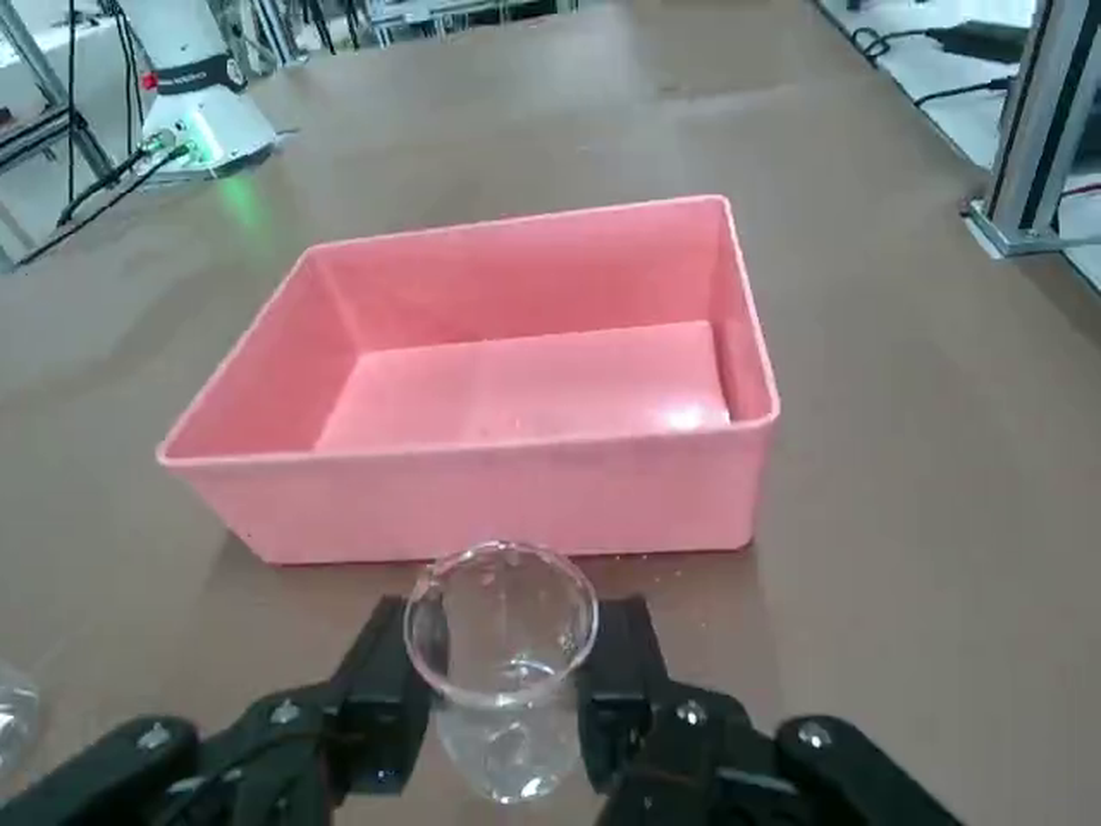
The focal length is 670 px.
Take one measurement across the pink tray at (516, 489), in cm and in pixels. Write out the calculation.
True span ≈ 32.0 cm
Edge pixels: (197, 392), (773, 371)
Span in the image = √((773 − 197)² + (392 − 371)²) = 576 px
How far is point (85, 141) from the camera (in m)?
1.739
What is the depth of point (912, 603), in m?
0.328
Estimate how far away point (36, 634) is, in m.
0.406
